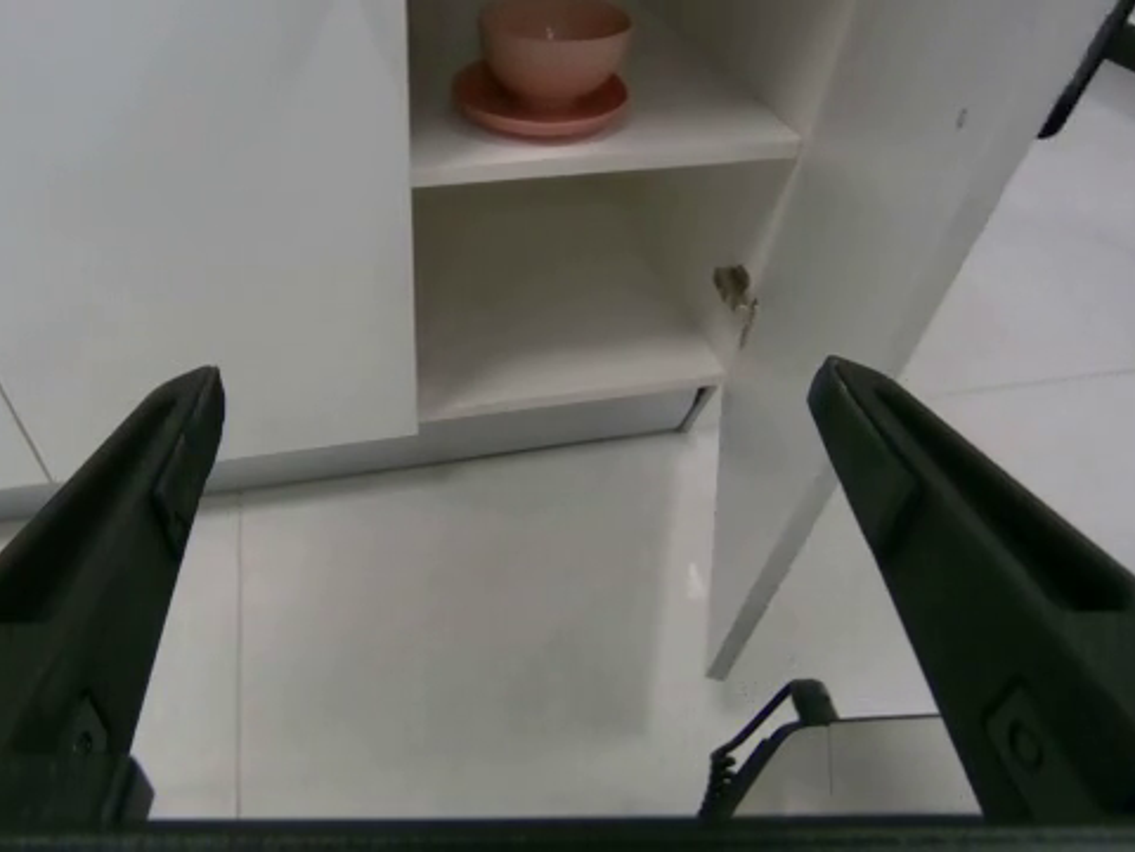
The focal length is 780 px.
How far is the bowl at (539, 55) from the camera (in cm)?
71.3
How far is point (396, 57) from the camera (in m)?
0.578
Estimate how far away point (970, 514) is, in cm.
9.4
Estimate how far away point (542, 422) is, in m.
0.949
